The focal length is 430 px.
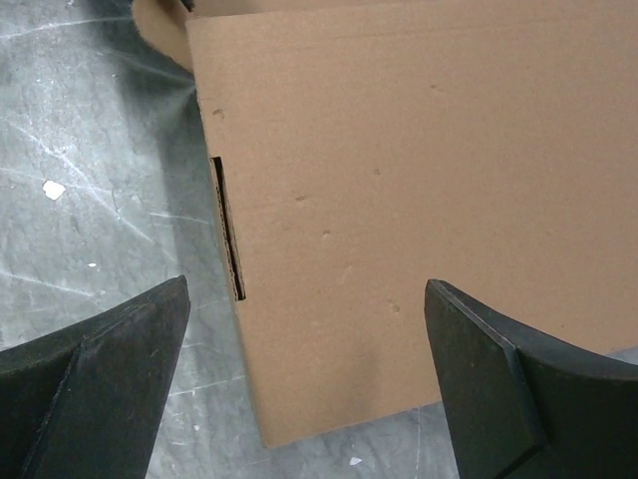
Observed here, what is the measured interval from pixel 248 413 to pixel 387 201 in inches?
5.37

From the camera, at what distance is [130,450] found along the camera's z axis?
106 mm

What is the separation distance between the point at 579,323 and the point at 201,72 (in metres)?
0.203

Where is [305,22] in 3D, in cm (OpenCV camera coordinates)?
(-0.6, -9.5, 18.9)

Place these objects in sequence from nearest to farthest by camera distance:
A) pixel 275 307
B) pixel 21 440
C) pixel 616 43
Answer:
pixel 21 440
pixel 275 307
pixel 616 43

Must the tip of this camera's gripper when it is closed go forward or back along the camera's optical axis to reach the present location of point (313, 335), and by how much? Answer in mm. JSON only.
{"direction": "forward", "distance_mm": 29}

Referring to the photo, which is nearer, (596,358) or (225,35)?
(596,358)

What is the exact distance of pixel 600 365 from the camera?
73 millimetres

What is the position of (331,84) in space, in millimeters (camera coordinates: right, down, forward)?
(5, -68, 189)

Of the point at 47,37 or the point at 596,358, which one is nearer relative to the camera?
the point at 596,358

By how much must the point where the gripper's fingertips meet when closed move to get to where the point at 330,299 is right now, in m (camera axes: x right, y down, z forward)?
(0.009, 0.007, 0.031)

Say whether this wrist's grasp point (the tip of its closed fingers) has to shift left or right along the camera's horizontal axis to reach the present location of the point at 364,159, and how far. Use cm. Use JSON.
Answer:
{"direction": "right", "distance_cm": 2.4}

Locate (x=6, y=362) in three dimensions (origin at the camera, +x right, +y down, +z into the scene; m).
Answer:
(-0.058, 0.023, 0.079)

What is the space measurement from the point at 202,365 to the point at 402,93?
6.68 inches

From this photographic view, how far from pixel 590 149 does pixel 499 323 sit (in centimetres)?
15.5

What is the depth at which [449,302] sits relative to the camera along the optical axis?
120 mm

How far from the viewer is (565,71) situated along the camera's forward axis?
210mm

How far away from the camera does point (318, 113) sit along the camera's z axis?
0.186m

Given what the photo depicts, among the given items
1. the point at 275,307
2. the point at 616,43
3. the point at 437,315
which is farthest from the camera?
the point at 616,43

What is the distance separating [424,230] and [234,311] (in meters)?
0.089

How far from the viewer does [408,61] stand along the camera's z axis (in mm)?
196

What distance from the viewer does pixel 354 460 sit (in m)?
0.240

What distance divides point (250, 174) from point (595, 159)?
16.7cm

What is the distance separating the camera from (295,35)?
0.188m

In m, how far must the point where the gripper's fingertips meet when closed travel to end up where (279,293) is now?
0.031

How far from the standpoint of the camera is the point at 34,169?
0.224 m
